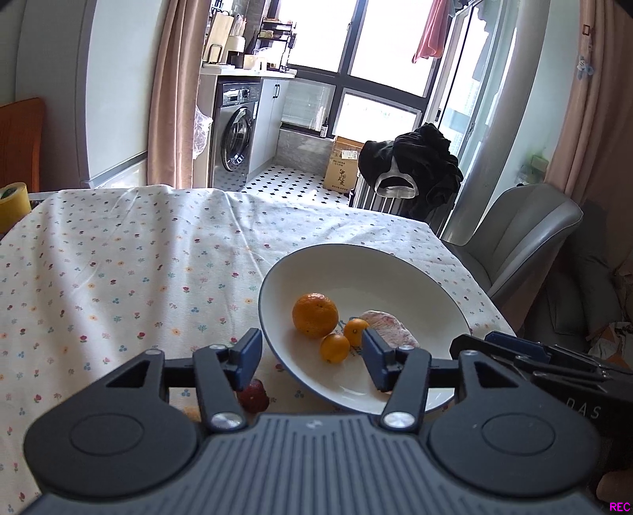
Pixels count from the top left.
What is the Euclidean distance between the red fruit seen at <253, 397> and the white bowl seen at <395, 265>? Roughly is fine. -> 22 centimeters.
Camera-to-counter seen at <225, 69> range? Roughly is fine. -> 123 centimeters.
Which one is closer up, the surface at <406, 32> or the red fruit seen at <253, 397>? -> The red fruit seen at <253, 397>.
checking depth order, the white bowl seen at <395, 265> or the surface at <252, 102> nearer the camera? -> The white bowl seen at <395, 265>.
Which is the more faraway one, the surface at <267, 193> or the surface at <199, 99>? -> The surface at <267, 193>.
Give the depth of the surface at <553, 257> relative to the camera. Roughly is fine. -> 93 centimeters.
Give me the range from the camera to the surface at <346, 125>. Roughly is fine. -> 256 centimeters.
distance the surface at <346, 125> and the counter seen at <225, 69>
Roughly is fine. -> 157 centimeters.
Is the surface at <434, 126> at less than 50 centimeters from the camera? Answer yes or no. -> No.
